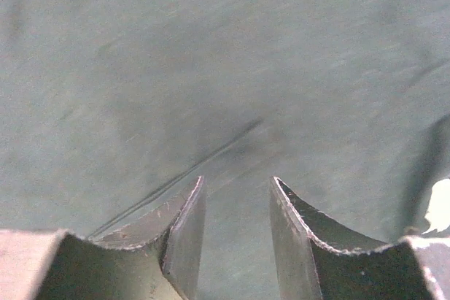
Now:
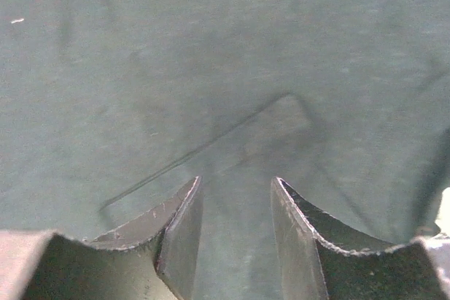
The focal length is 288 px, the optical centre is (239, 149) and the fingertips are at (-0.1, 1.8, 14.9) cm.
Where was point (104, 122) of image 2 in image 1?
[70, 125]
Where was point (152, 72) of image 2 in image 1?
[124, 69]
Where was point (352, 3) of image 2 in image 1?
out of view
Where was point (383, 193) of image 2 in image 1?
[374, 189]
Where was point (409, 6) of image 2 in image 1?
out of view
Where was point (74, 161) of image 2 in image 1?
[36, 171]
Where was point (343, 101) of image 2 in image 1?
[335, 98]
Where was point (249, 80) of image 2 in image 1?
[236, 77]
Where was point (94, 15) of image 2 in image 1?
[52, 1]
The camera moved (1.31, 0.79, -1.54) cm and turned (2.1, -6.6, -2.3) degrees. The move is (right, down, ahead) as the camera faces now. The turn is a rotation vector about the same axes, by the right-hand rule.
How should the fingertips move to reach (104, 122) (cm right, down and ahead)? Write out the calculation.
Same point in image 1: (70, 125)
Lens distortion: small, but the parallax is too slight for a reliable depth
Depth by eye: about 20.7 cm
Right of the camera = (x - centre x) * depth / focal length = (104 - 239) * 20.7 / 288 = -9.7 cm
Down from the camera = (y - centre y) * depth / focal length = (122 - 149) * 20.7 / 288 = -1.9 cm
Offset = (right, down, depth) - fingertips = (-9.7, -1.9, 20.7) - (-0.1, 1.8, 14.9) = (-9.6, -3.7, 5.8) cm
Between the fingers? no
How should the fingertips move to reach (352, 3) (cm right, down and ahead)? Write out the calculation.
Same point in image 1: out of view, so can't triangulate
Depth by eye: about 16.1 cm
Right of the camera: about 6.4 cm
Down from the camera: about -8.3 cm
Offset = (right, down, depth) - fingertips = (6.4, -8.3, 16.1) - (-0.1, 1.8, 14.9) = (6.5, -10.1, 1.2) cm
Between the fingers? no
